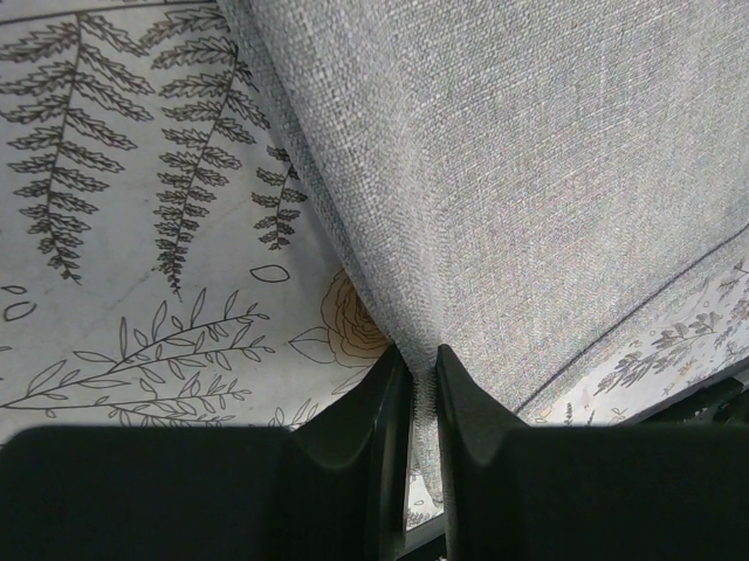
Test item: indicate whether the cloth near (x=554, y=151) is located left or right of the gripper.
Right.
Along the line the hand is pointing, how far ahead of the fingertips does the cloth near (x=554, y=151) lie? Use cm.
4.1 centimetres.
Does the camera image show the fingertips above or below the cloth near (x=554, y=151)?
Below.
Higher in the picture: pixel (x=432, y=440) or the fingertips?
The fingertips.
